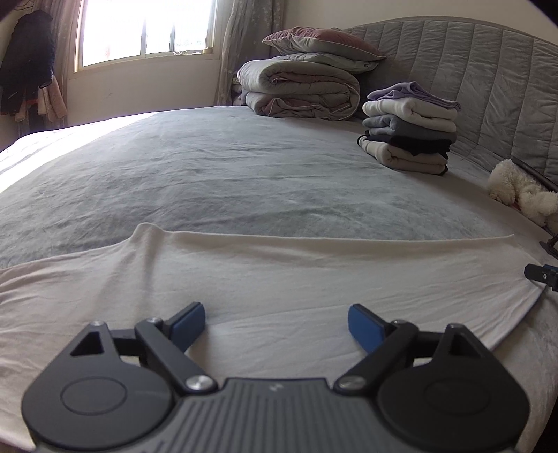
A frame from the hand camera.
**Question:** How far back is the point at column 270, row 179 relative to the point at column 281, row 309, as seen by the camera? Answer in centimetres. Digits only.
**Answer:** 20.9

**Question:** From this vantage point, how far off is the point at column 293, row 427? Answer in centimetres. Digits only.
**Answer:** 4.4

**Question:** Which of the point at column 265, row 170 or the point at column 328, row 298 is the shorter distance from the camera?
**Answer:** point at column 328, row 298

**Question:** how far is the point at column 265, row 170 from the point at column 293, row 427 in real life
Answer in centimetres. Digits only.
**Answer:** 39.3

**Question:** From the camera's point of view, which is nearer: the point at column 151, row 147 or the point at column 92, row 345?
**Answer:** point at column 92, row 345

